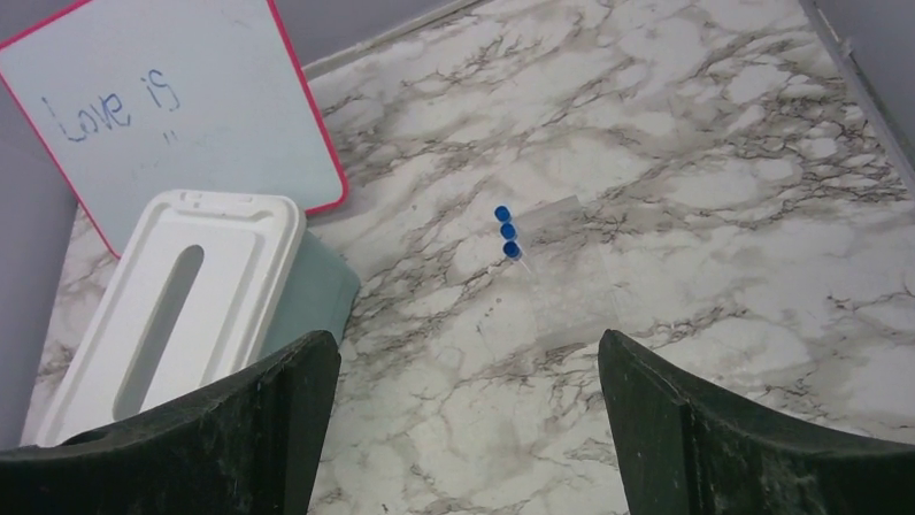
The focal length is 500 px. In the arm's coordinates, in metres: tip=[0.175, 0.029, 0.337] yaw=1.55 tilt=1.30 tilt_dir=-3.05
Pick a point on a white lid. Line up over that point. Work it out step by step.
White lid: pixel (181, 321)
Spot straight below the gripper: (615, 441)
Offset right in the image ≈ -0.348 m
Offset up in the image ≈ 0.101 m
Image right, in the arm's axes = (cos(yaw), sin(yaw)) = (cos(1.55), sin(1.55)) = (0.021, 1.000)
Image up, in the arm's axes = (-sin(yaw), cos(yaw)) = (-1.000, 0.021)
Move = offset right * image right + offset up * image up = -0.348 * (0.021, 1.000) + 0.101 * (-1.000, 0.021) = (-0.108, -0.346) m
Target = tip + move = (0.175, 0.029) + (-0.108, -0.346) = (0.067, -0.317) m
Length of the move = sqrt((-0.108)^2 + (-0.346)^2) = 0.362 m
Lined up to begin with (within 0.02 m)? 0.362 >= 0.02, so no
